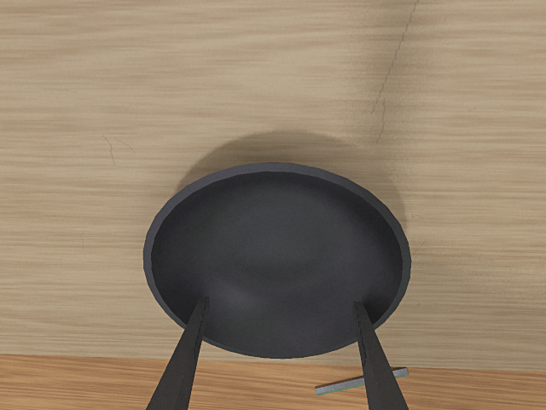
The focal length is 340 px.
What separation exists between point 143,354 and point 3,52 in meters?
0.17

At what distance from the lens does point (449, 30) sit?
103 millimetres

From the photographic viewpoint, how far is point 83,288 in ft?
0.56

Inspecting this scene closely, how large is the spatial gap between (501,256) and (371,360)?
3.17 inches

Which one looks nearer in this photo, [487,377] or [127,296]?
[127,296]

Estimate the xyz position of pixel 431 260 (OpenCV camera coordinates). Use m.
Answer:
(0.071, 0.025, 0.153)

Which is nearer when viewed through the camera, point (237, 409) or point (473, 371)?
point (473, 371)

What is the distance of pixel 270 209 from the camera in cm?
13.6

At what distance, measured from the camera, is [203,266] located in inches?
5.90

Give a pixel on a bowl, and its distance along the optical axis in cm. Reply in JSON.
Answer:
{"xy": [276, 259], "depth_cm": 15.1}

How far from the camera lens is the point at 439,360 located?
0.19 meters

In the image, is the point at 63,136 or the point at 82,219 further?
the point at 82,219

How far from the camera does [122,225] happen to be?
5.86 inches

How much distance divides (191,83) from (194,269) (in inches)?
3.03

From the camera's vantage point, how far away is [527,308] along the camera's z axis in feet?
0.55

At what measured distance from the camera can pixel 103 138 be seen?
127mm

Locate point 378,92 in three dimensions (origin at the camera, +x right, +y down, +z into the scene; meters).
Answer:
(0.035, -0.038, 0.114)

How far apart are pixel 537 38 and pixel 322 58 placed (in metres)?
0.07
